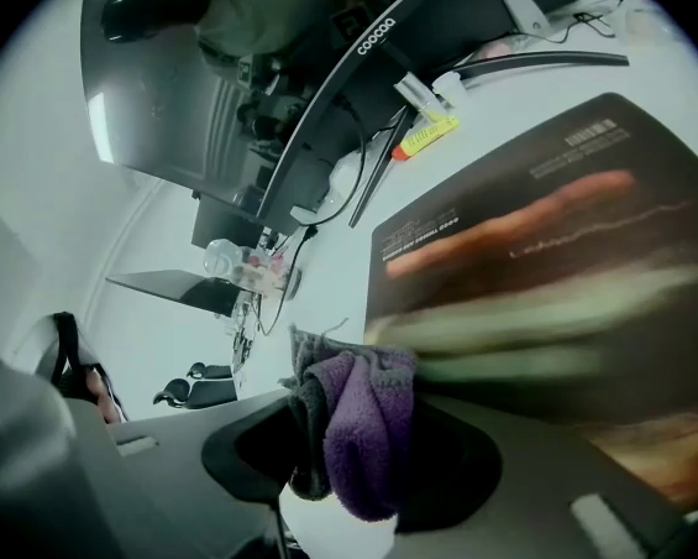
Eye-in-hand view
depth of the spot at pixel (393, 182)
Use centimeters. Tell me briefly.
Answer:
Estimated at 20.4 cm.
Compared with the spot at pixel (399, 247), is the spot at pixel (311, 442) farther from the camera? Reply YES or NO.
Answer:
NO.
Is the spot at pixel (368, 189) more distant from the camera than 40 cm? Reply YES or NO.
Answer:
NO.
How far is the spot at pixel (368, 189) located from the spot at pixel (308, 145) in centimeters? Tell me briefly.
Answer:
approx 10.8 cm
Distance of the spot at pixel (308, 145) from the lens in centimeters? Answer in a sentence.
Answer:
Its depth is about 22.7 cm.
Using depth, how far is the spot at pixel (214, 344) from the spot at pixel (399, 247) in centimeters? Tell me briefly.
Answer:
Roughly 247.2 cm in a straight line.
